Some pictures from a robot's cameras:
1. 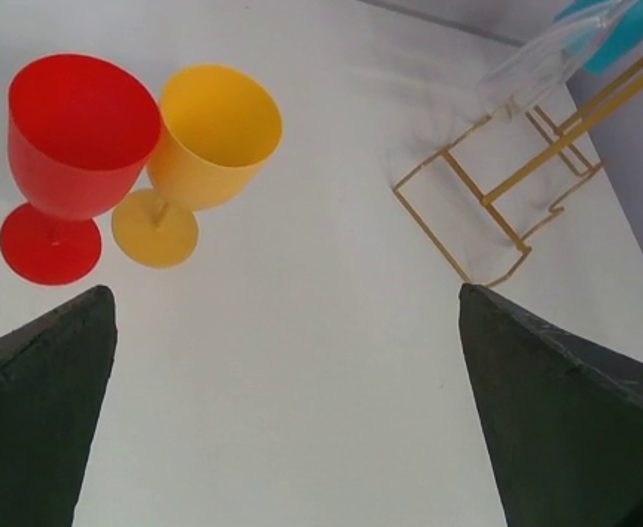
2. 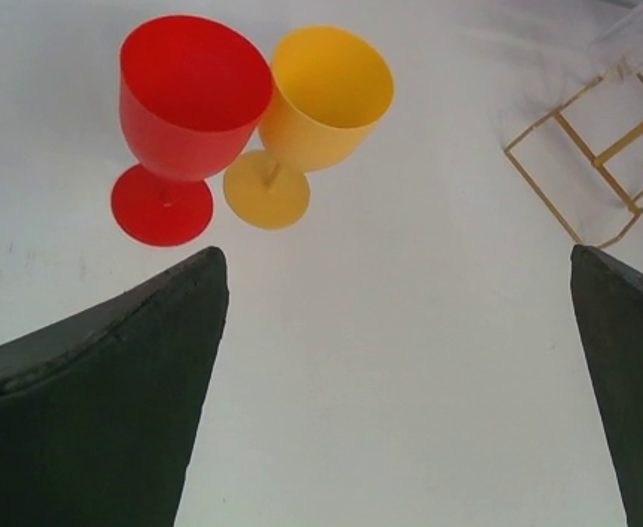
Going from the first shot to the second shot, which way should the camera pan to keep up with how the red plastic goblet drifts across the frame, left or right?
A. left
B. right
B

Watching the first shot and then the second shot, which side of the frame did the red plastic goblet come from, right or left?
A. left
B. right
A

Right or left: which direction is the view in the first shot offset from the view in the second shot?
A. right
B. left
A

